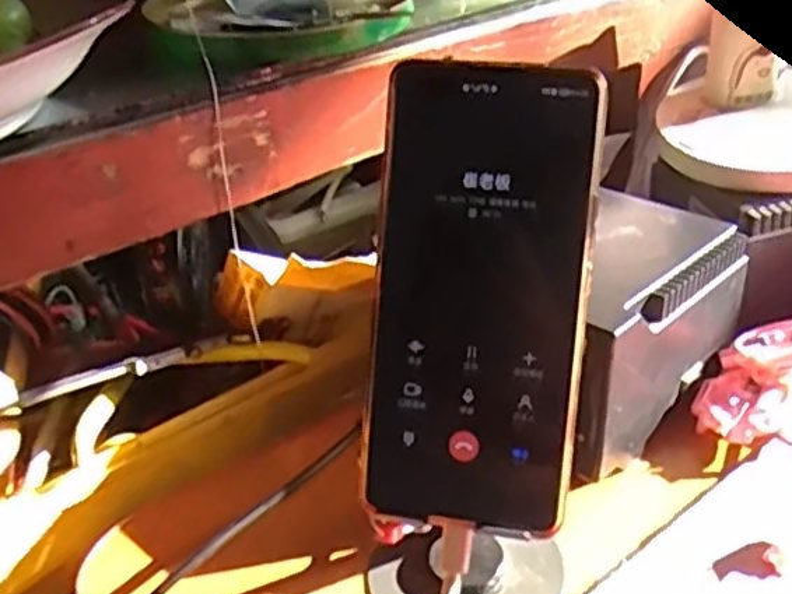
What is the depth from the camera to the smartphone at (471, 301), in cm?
30.6
